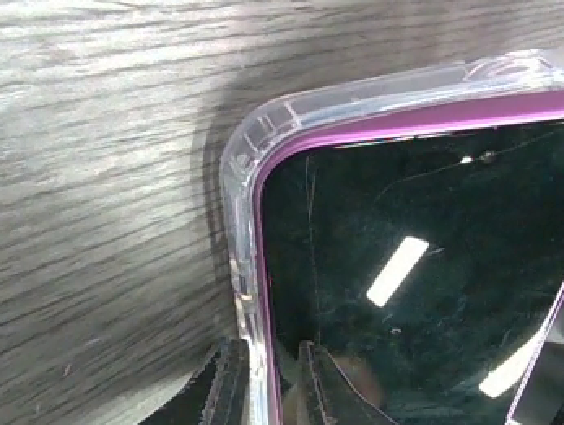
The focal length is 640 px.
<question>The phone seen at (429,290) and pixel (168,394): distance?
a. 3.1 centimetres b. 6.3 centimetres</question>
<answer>b. 6.3 centimetres</answer>
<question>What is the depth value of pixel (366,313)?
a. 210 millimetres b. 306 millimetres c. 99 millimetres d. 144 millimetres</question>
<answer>d. 144 millimetres</answer>
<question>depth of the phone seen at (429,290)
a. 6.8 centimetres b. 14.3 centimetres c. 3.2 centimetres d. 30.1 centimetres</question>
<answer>b. 14.3 centimetres</answer>
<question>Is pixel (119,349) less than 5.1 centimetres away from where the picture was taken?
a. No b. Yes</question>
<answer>a. No</answer>
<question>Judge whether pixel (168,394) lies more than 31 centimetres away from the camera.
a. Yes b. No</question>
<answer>b. No</answer>
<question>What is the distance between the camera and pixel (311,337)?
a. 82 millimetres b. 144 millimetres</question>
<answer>b. 144 millimetres</answer>
